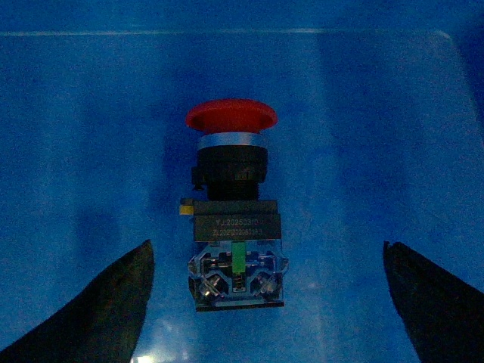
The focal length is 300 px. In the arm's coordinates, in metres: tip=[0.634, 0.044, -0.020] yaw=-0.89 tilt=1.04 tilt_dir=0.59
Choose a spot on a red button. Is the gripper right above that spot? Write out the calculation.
Red button: at (233, 204)
Going straight down, the gripper lands at: (255, 266)
Offset right in the picture ≈ -0.009 m
Offset up in the picture ≈ 0.022 m
Picture right, in the arm's axes = (cos(yaw), sin(yaw)) = (cos(-0.89), sin(-0.89)) = (0.629, -0.777)
Picture up, in the arm's axes = (-sin(yaw), cos(yaw)) = (0.777, 0.629)
Move = offset right × picture right + offset up × picture up = -0.009 × (0.629, -0.777) + 0.022 × (0.777, 0.629) = (0.011, 0.021) m
Target = tip + move = (0.634, 0.044) + (0.011, 0.021) = (0.645, 0.065) m
Length of the move = √(0.011² + 0.021²) = 0.024 m
Lined up (within 0.02 m)? 0.024 ≥ 0.02, so no
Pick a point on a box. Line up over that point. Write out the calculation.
Box: at (91, 113)
Going straight down, the gripper lands at: (255, 266)
Offset right in the picture ≈ -0.080 m
Offset up in the picture ≈ 0.075 m
Picture right, in the arm's axes = (cos(yaw), sin(yaw)) = (cos(-0.89), sin(-0.89)) = (0.629, -0.777)
Picture up, in the arm's axes = (-sin(yaw), cos(yaw)) = (0.777, 0.629)
Move = offset right × picture right + offset up × picture up = -0.080 × (0.629, -0.777) + 0.075 × (0.777, 0.629) = (0.008, 0.109) m
Target = tip + move = (0.634, 0.044) + (0.008, 0.109) = (0.642, 0.153) m
Length of the move = √(0.008² + 0.109²) = 0.109 m
Lined up before moving (within 0.02 m)? 0.109 ≥ 0.02, so no
